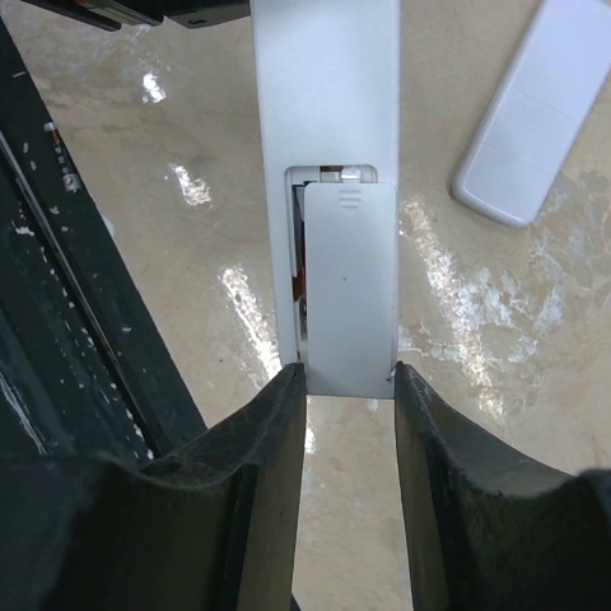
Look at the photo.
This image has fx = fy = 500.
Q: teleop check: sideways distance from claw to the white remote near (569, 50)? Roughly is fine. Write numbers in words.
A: Right five inches
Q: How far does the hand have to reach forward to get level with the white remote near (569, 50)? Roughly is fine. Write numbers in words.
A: Eight inches
